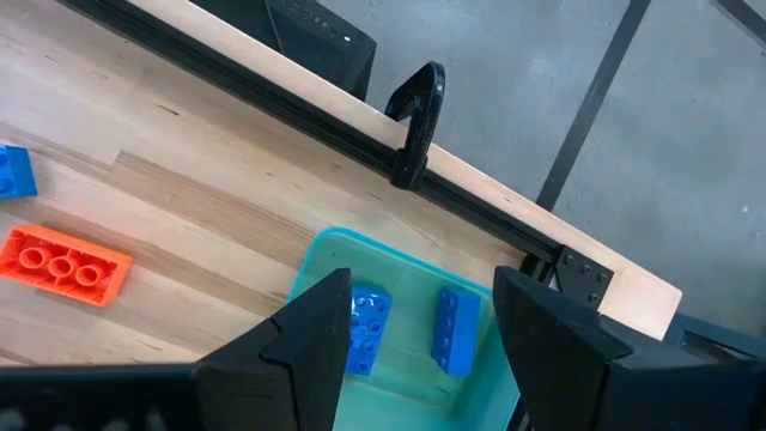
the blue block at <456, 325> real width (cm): 4
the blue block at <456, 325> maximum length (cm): 7
